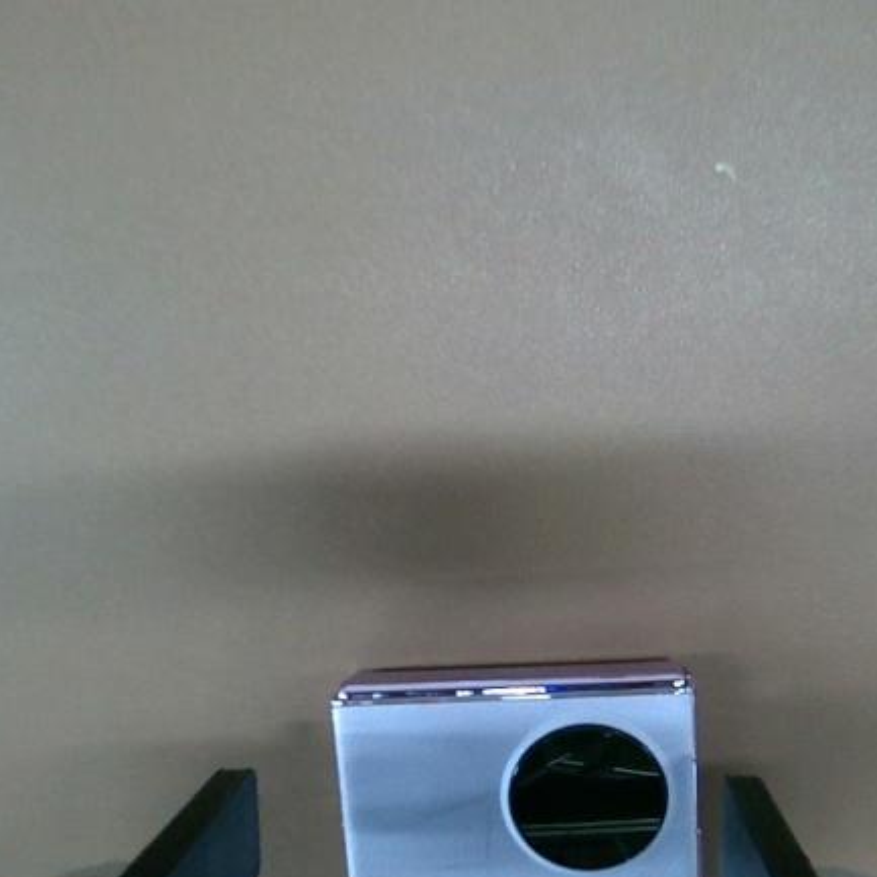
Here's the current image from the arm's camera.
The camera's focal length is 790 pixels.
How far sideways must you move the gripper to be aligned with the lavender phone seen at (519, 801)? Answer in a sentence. My estimate is 0.6cm right.
